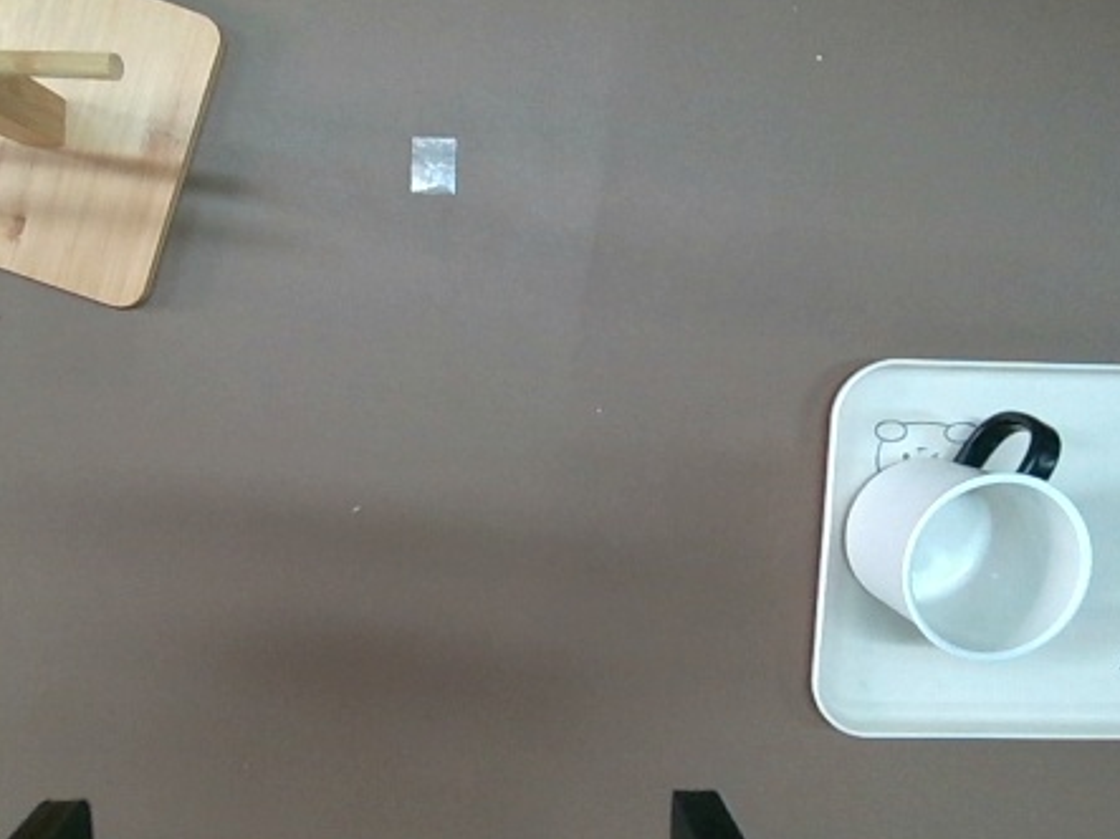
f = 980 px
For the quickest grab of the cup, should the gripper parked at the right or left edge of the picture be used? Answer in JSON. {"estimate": "right"}
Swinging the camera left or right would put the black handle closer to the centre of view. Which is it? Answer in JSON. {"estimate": "right"}
